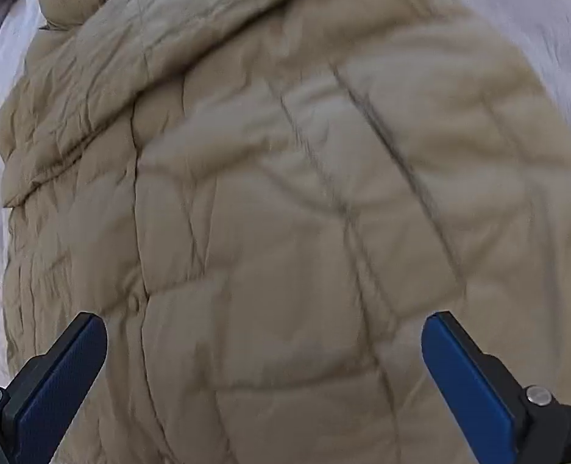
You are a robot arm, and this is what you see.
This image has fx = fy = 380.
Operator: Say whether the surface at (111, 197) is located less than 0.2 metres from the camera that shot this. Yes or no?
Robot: no
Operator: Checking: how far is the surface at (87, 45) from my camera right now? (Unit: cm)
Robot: That's 29.6 centimetres.
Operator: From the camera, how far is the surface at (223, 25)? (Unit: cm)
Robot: Roughly 21.9 centimetres.
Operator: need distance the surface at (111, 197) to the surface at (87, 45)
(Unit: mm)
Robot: ~161 millimetres
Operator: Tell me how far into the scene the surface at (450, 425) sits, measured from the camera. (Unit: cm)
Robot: I'd estimate 14.8 centimetres.
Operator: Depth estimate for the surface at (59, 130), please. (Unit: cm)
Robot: Somewhere near 31.0 centimetres.
